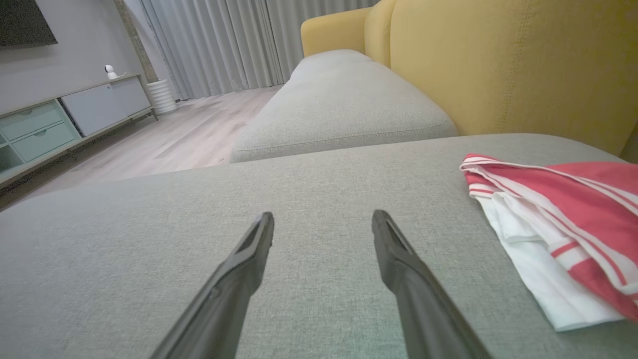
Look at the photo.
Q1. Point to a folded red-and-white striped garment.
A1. (x=563, y=219)

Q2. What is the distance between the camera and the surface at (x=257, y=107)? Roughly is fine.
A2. From the lens, the surface at (x=257, y=107) is about 2420mm away.

